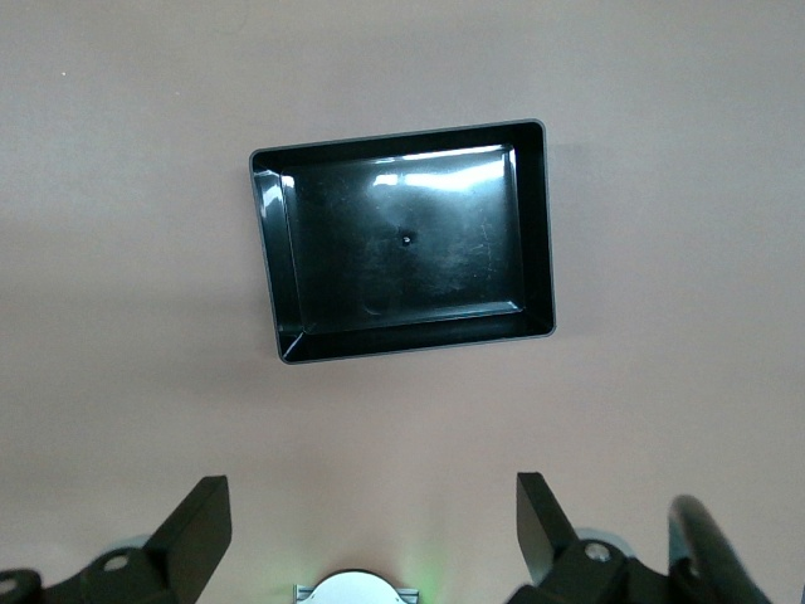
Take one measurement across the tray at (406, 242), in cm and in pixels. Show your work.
Physical size ≈ 33.8 cm
Edge pixels: (265, 257), (547, 226)
Size in the image = √((547 − 265)² + (257 − 226)²) = 284 px
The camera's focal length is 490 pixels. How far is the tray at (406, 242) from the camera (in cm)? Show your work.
Distance from the camera = focal length × physical size / size in the image = 490 × 33.8 / 284 = 58.3 cm
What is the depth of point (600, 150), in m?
0.620
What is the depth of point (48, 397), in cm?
67.1
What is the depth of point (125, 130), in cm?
61.1
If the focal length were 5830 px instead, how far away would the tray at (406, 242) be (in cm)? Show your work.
Distance from the camera = focal length × physical size / size in the image = 5830 × 33.8 / 284 = 693.9 cm
